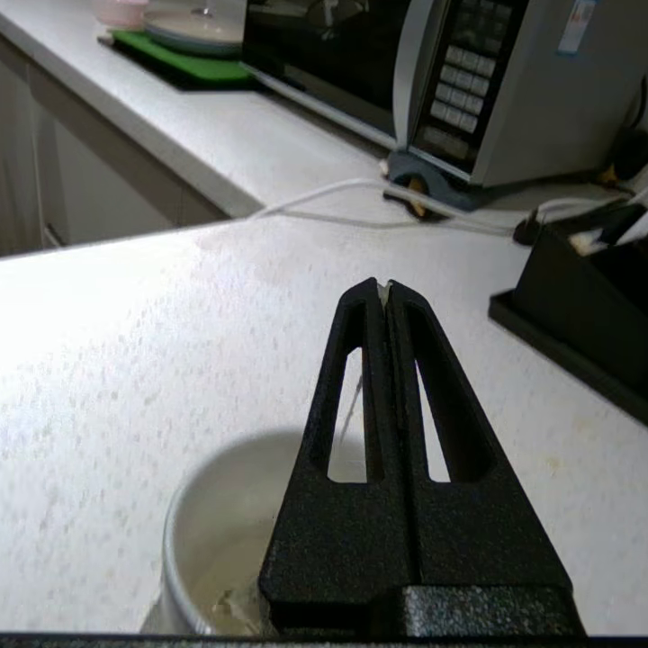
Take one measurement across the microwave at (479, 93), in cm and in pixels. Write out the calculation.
Physical size ≈ 49.6 cm
Endpoints: (279, 93), (637, 93)
Apparent size = 637 - 279 = 358 px
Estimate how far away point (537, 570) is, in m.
0.07
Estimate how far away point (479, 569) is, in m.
0.07
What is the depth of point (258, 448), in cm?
20.8
